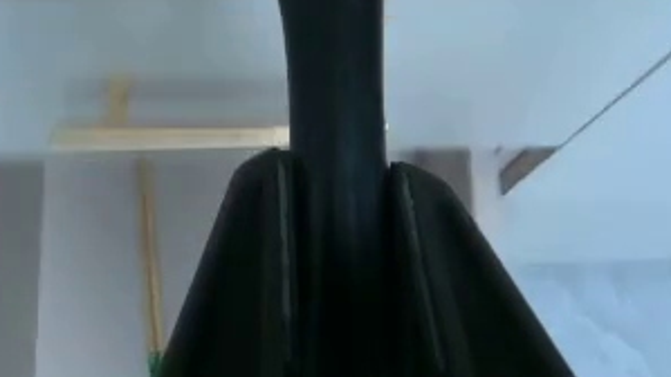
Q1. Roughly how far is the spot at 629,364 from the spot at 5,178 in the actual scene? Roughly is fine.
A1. Around 83 cm.

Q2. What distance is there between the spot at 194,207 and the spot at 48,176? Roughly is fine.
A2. Around 12 cm.

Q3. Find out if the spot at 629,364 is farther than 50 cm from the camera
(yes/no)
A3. Yes.

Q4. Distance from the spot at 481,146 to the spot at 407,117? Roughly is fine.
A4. Around 8 cm.

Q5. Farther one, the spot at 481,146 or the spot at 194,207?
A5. The spot at 194,207.

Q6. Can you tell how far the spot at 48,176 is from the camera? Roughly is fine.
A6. Around 59 cm.

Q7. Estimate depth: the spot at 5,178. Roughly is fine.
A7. Around 50 cm.

